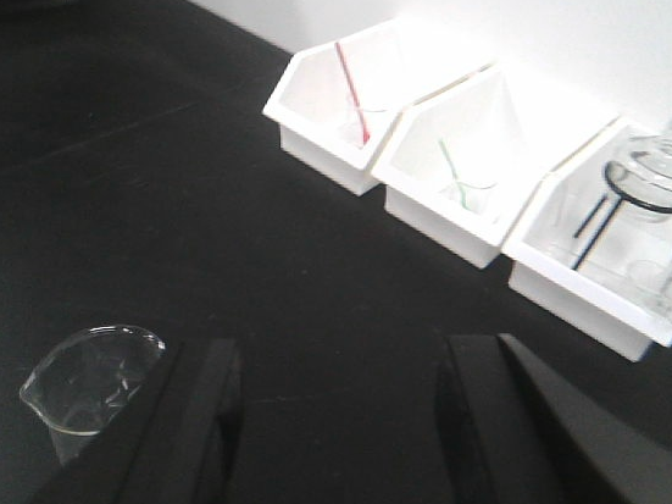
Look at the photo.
farther of the spot at (642, 233) and the spot at (489, 458): the spot at (642, 233)
distance the spot at (489, 458) to the spot at (173, 12): 103.7 cm
which nearer the spot at (173, 12) or the spot at (575, 470): the spot at (575, 470)
depth to the spot at (4, 254): 55.1 cm
the spot at (65, 483) depth estimate: 7.8 cm
